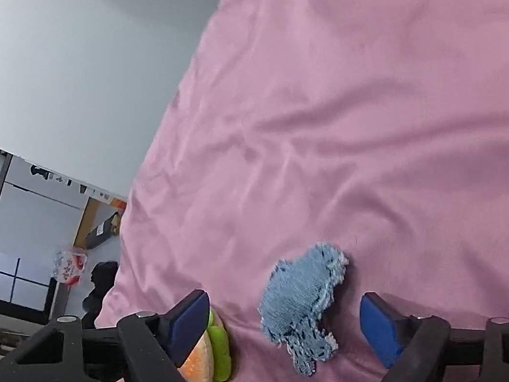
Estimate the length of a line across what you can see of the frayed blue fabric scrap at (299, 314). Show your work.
Real size ~ 6.1 cm
Endpoints: (293, 365), (309, 248)
Apparent size = sqrt((309 - 293)**2 + (365 - 248)**2) = 118 px
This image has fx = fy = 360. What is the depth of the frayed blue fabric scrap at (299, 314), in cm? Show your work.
Depth = focal length * real size / apparent size = 360 * 6.1 / 118 = 18.6 cm
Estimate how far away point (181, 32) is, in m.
1.258
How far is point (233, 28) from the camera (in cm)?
36.5
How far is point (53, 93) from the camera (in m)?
1.028
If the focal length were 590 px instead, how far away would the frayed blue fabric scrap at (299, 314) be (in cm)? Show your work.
Depth = focal length * real size / apparent size = 590 * 6.1 / 118 = 30.5 cm
